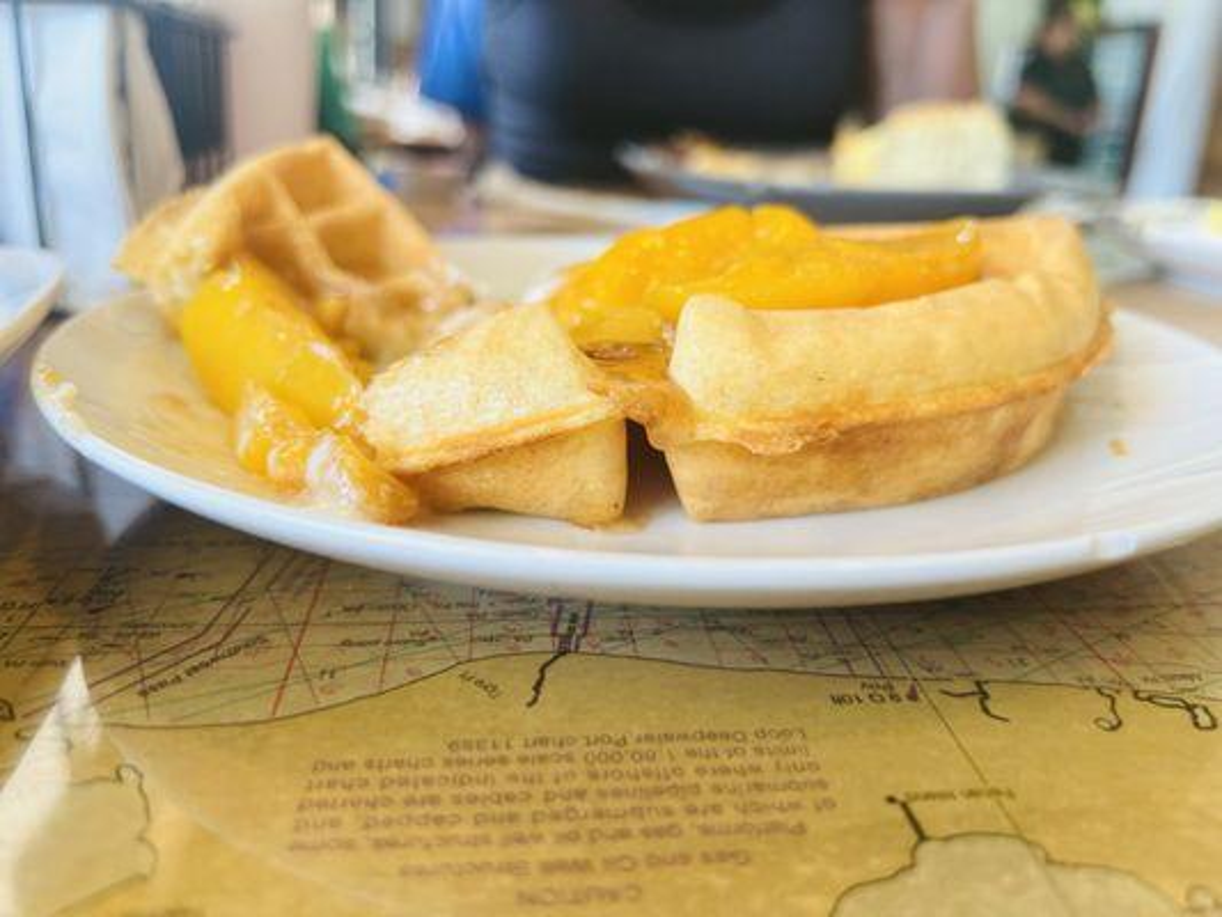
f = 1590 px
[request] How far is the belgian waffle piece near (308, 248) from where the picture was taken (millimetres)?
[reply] 370 millimeters
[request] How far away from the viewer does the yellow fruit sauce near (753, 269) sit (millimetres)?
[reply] 301 millimeters
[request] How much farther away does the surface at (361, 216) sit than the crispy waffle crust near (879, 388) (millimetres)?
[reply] 118 millimeters
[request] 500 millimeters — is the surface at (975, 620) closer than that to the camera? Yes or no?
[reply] yes
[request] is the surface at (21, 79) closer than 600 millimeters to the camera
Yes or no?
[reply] yes
